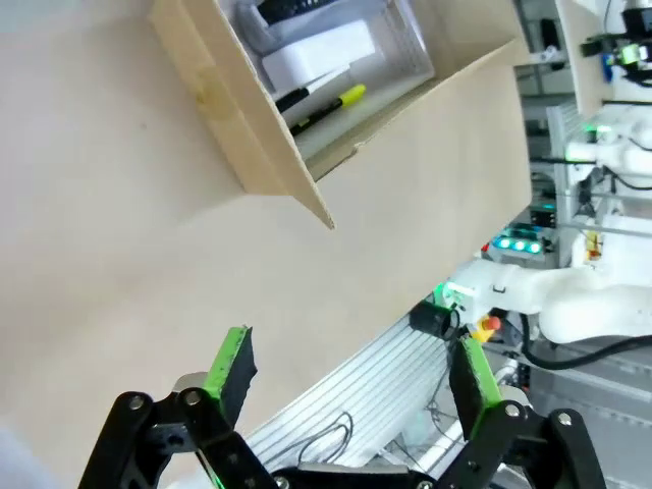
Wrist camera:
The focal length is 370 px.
**Question:** How far is the white tray at x=408, y=46 from point x=440, y=401, in cm? Don't use digits.
**Answer:** ninety-eight centimetres

**Question:** Find the distance between point x=532, y=274 and point x=143, y=192. (in cm) Don't use digits.
**Answer:** eighty-one centimetres

**Question:** How far is the white tray at x=408, y=46 from me, looking through this camera, in cm? Don't use digits.
**Answer:** fifty-four centimetres

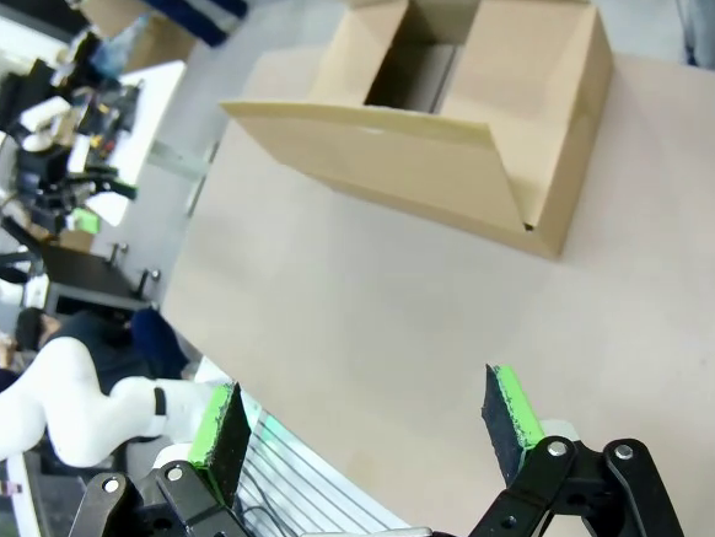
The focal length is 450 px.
**Question:** How far is point x=365, y=431 from point x=467, y=510, in cm? Don't use digits.
**Answer:** sixteen centimetres

**Question:** Find the distance between point x=173, y=234 and the box at x=468, y=138. (in cm) Don't use digits.
**Answer:** two hundred eighty-seven centimetres

**Question:** How far is point x=82, y=425 from me, looking through this camera, in cm? Don't use digits.
**Answer:** fifty-eight centimetres

